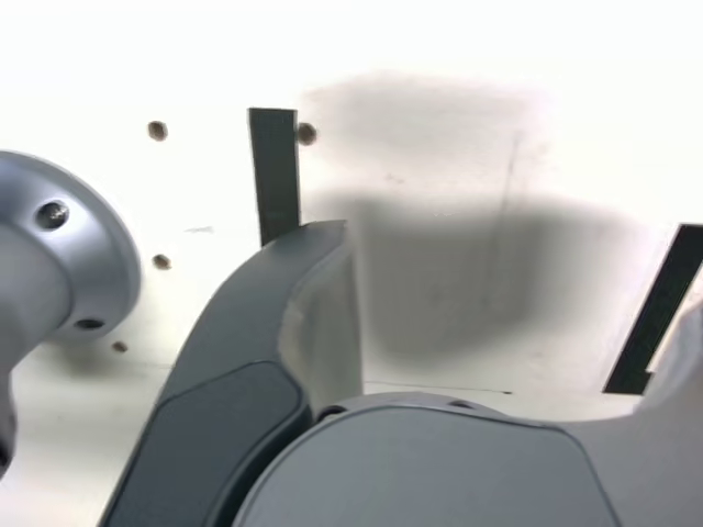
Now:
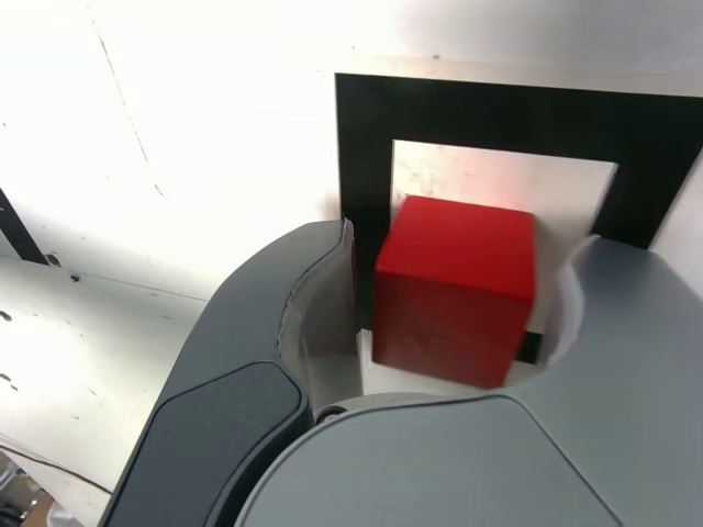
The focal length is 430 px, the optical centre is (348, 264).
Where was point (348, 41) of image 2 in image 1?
[699, 206]
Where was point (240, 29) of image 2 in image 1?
[624, 198]
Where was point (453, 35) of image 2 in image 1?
out of view
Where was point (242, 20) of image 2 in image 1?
[629, 193]
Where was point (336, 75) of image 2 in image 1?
[681, 225]
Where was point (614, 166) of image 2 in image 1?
out of view
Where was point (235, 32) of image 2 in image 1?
[620, 200]
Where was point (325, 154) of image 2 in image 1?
[648, 272]
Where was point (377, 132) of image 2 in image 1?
[693, 257]
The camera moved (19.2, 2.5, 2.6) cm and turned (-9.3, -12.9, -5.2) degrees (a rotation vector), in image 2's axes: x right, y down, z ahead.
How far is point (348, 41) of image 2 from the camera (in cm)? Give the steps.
In image 1: (699, 206)
Lens distortion: small
Corrected for the turn = (699, 206) rotated by (9.3, 12.9, 5.2) degrees = (929, 154)
Disparity in x = 929 − 348 = 581 px
Pixels from centre = 929 − 348 = 581 px
Depth = (focal length × move right − pixels from centre × move ahead) ÷ disparity = (430 × 19.2 − 581 × 2.6) ÷ 581 = (8256 − 1510.6) ÷ 581 = 6745.4 ÷ 581 = 11.6 cm
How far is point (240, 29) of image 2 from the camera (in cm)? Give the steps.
In image 1: (624, 198)
Lens distortion: small
Corrected for the turn = (624, 198) rotated by (9.3, 12.9, 5.2) degrees = (813, 139)
Disparity in x = 813 − 240 = 573 px
Pixels from centre = 813 − 348 = 465 px
Depth = (focal length × move right − pixels from centre × move ahead) ÷ disparity = (430 × 19.2 − 465 × 2.6) ÷ 573 = (8256 − 1209) ÷ 573 = 7047 ÷ 573 = 12.3 cm
